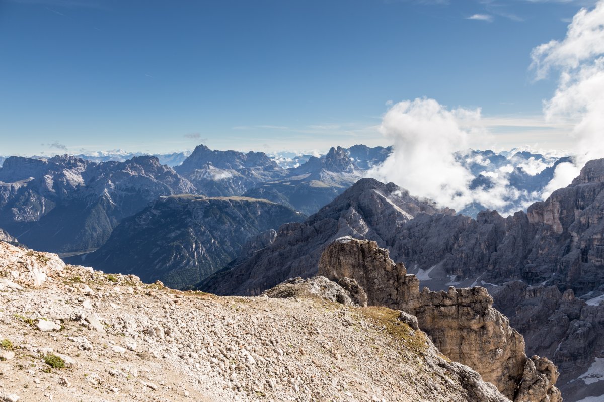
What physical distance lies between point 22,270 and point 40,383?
1172cm

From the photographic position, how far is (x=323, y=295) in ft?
172

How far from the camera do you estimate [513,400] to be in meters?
64.9

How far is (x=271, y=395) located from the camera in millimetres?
24469

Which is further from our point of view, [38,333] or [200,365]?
[200,365]

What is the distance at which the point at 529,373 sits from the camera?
66.9 m

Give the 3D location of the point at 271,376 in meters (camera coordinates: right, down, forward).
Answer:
(-2.25, 12.96, 26.38)

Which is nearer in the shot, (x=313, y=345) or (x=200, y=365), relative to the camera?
(x=200, y=365)

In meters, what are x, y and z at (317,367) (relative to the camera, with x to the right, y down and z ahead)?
(1.37, 14.39, 30.78)

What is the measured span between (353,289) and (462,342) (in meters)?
25.7

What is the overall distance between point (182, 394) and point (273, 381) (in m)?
7.68

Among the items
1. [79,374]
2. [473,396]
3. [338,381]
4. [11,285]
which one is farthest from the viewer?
[473,396]

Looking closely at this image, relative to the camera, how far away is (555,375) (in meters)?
70.1

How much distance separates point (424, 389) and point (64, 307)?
110 feet

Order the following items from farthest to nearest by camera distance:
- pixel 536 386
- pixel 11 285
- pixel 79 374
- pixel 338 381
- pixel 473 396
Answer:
pixel 536 386, pixel 473 396, pixel 338 381, pixel 11 285, pixel 79 374

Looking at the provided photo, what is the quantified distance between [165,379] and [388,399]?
20953mm

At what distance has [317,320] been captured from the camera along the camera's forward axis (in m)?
39.8

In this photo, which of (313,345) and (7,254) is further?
(313,345)

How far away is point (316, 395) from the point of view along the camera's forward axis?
1083 inches

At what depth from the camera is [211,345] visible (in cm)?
2580

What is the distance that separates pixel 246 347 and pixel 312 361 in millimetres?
6715

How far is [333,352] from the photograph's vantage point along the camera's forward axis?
34.6 meters

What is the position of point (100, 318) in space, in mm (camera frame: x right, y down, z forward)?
(-12873, 7537, 22797)
